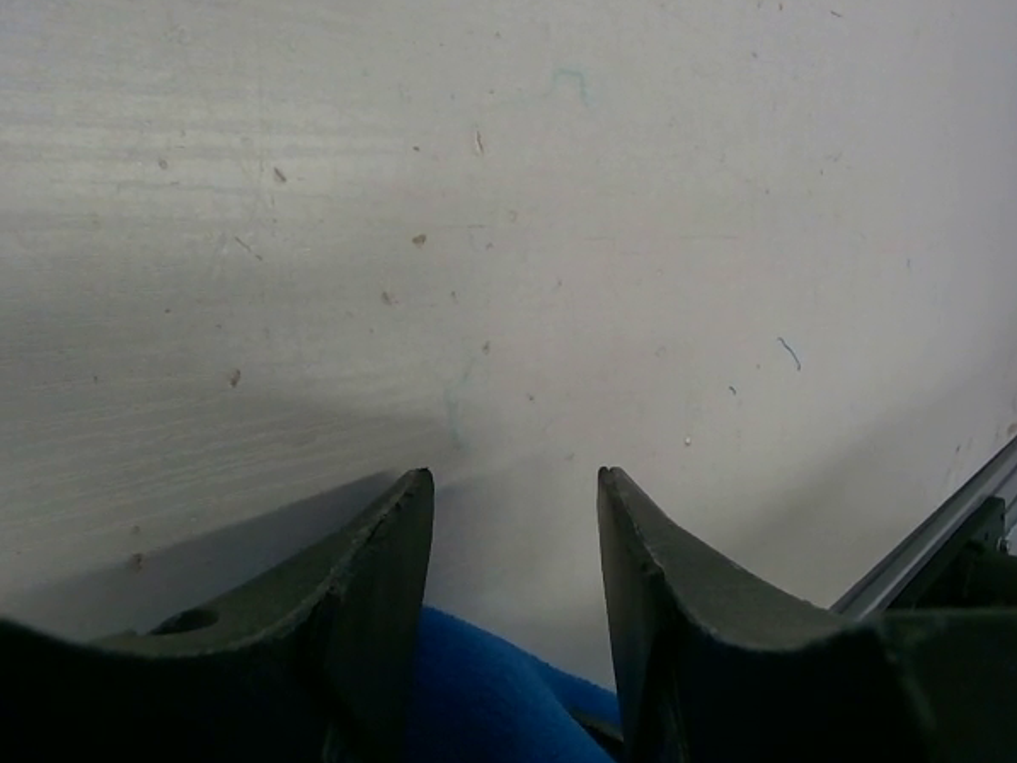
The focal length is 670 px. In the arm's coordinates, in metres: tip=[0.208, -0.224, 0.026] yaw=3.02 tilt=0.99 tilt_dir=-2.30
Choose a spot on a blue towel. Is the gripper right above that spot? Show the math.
Blue towel: at (491, 707)
Going straight down, the gripper lands at: (463, 461)
Error right in the image ≈ -0.014 m, ignoring height (the point only appears right of the landing spot because of the viewpoint)
Error up in the image ≈ -0.045 m
Image right, in the arm's axes = (cos(yaw), sin(yaw)) = (cos(3.02), sin(3.02)) = (-0.993, 0.121)
Image up, in the arm's axes = (-sin(yaw), cos(yaw)) = (-0.121, -0.993)
Move = error right × image right + error up × image up = -0.014 × (-0.993, 0.121) + (-0.045) × (-0.121, -0.993) = (0.019, 0.043) m
Goal = tip + move = (0.208, -0.224) + (0.019, 0.043) = (0.227, -0.181) m
Distance to move = √(0.019² + 0.043²) = 0.047 m
Lined up (within 0.02 m)? 0.047 ≥ 0.02, so no
